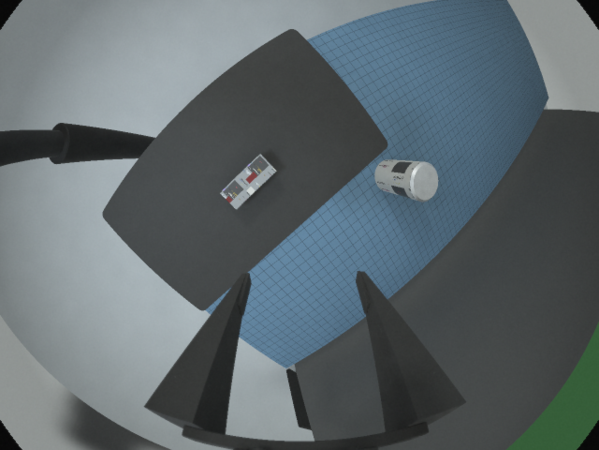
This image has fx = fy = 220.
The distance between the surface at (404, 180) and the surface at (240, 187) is 26.5 cm.
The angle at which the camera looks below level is 70 degrees.
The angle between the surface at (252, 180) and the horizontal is 0 degrees.
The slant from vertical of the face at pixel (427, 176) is 90 degrees.
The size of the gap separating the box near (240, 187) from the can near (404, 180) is 19.6 cm.
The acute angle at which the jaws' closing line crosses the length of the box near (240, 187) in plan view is 40 degrees.
